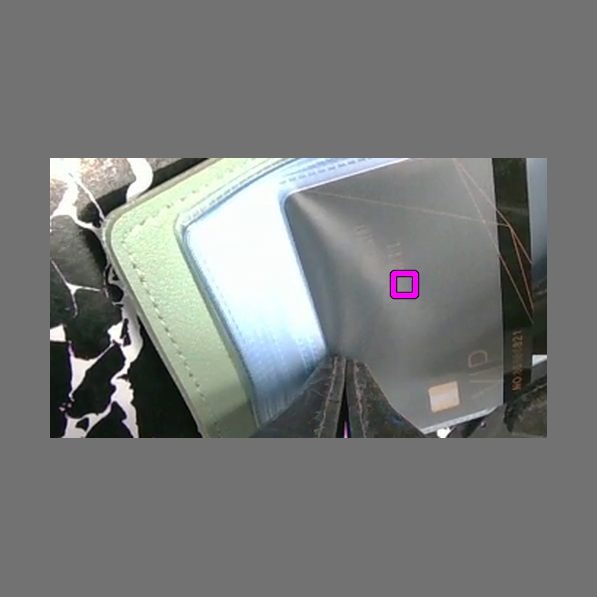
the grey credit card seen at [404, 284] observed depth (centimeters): 14
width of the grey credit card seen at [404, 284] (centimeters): 5
